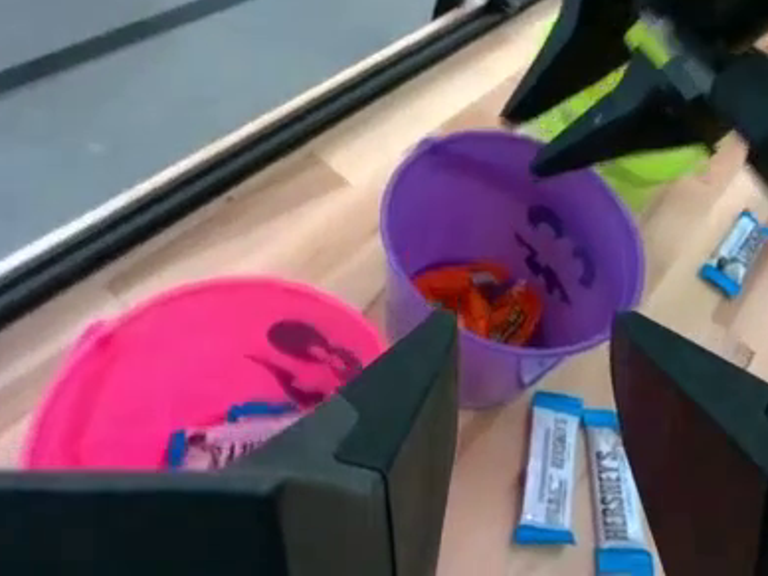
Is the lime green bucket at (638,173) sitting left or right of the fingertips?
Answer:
right
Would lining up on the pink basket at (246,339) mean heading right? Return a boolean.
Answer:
false
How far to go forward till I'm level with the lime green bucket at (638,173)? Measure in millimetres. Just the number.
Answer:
325
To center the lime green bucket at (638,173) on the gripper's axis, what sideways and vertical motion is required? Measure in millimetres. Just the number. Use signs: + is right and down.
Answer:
[97, 60]
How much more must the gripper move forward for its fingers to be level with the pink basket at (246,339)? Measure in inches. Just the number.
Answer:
7.1
